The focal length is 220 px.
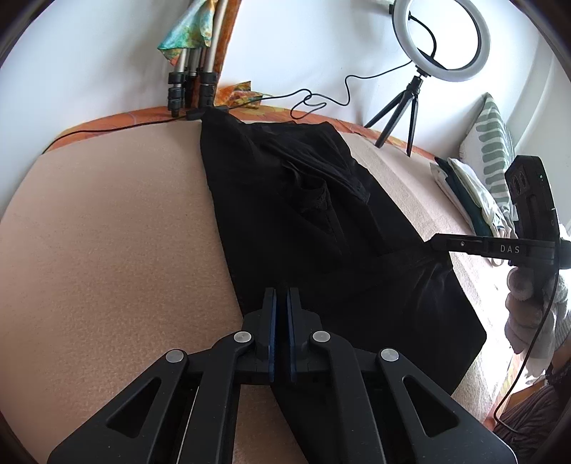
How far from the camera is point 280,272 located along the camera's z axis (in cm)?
15.1

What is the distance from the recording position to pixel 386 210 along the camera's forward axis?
24.8 centimetres

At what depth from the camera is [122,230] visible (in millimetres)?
141

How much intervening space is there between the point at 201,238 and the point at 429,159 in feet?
2.416

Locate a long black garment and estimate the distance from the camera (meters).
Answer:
(303,214), 0.188 meters

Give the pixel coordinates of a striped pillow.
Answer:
(492, 149)

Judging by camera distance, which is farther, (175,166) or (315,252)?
(175,166)

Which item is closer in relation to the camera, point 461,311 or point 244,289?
point 244,289

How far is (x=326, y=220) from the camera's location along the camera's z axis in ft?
0.634

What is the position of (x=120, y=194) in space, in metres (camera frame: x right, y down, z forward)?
(-0.152, -0.040, 0.162)

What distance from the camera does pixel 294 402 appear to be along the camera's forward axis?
10.0 centimetres

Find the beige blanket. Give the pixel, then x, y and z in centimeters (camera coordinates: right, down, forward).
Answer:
(107, 232), at (-14.1, -0.3, 13.5)

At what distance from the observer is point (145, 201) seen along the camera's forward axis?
0.540 ft

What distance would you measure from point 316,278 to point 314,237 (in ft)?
0.114

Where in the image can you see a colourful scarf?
(191,30)

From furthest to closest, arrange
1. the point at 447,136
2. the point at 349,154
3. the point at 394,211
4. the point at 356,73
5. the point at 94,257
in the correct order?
the point at 447,136 > the point at 356,73 > the point at 349,154 > the point at 394,211 > the point at 94,257

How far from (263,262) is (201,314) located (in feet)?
0.183

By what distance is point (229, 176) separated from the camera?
0.662ft

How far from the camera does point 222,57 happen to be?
9.50 inches

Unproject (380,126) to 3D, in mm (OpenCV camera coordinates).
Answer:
(274, -307, 511)

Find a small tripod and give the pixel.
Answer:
[440, 39]

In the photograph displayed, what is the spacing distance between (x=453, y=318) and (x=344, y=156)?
0.819ft
